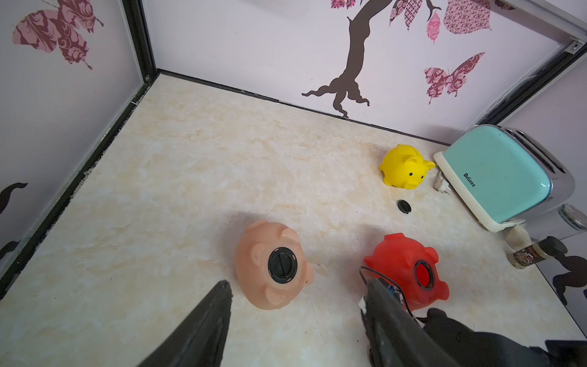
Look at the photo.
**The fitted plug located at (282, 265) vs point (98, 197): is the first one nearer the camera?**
Yes.

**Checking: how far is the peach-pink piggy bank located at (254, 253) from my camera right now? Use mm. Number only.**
265

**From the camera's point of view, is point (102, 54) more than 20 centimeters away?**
Yes.

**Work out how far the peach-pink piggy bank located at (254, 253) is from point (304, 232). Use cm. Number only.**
18

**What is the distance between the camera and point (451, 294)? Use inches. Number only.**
17

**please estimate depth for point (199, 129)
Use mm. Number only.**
505

